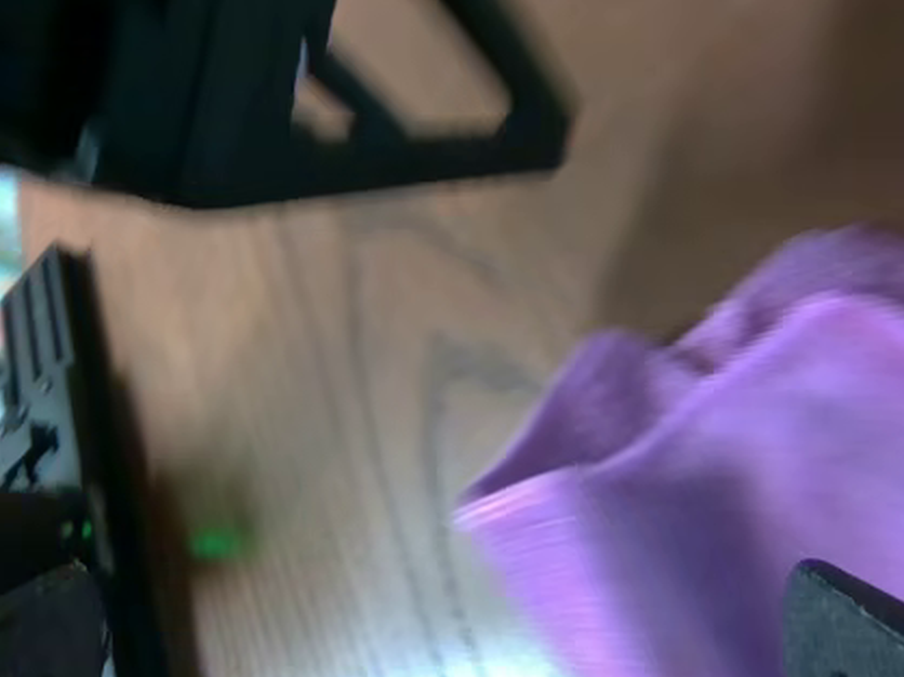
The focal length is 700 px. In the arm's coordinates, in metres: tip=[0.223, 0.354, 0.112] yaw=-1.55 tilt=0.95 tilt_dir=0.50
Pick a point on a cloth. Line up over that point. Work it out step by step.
Cloth: pixel (861, 429)
Spot straight below the gripper: (626, 628)
Offset right in the image ~ 0.054 m
Offset up in the image ~ 0.042 m
Image right, in the arm's axes = (cos(yaw), sin(yaw)) = (cos(-1.55), sin(-1.55)) = (0.021, -1.000)
Image up, in the arm's axes = (-sin(yaw), cos(yaw)) = (1.000, 0.021)
Move = offset right * image right + offset up * image up = 0.054 * (0.021, -1.000) + 0.042 * (1.000, 0.021) = (0.043, -0.053) m
New position = tip + move = (0.223, 0.354) + (0.043, -0.053) = (0.266, 0.301) m
Distance to move = sqrt(0.043**2 + (-0.053)**2) = 0.068 m
Lined up before the move (within 0.02 m)? 0.068 >= 0.02, so no
